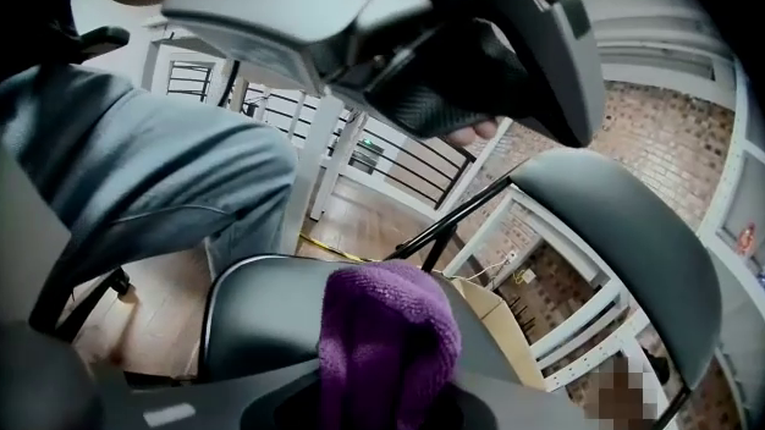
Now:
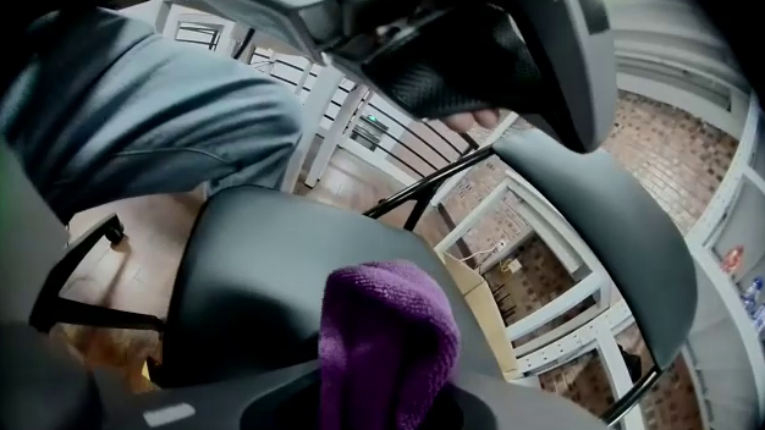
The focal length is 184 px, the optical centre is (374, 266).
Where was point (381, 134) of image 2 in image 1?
[378, 157]
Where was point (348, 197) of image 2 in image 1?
[354, 225]
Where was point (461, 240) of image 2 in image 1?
[472, 257]
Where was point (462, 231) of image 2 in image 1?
[472, 248]
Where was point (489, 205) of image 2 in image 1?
[496, 219]
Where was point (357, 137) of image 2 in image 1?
[354, 163]
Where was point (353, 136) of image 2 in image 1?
[351, 162]
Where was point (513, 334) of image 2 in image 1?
[538, 351]
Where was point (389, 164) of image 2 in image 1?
[387, 185]
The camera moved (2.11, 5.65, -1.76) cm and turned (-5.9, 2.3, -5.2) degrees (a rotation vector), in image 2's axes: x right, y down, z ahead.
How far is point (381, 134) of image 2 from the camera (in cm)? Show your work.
Match in image 1: (378, 157)
Lens distortion: too large to triangulate
Estimated depth ≈ 198.4 cm
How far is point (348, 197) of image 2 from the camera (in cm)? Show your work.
Match in image 1: (354, 225)
Lens distortion: small
With the camera's turn undone = (354, 225) rotated by (5.9, -2.3, 5.2) degrees = (351, 202)
Shift in y = 202 - 197 = 5 px, too small to triangulate
Estimated depth ≈ 120.0 cm
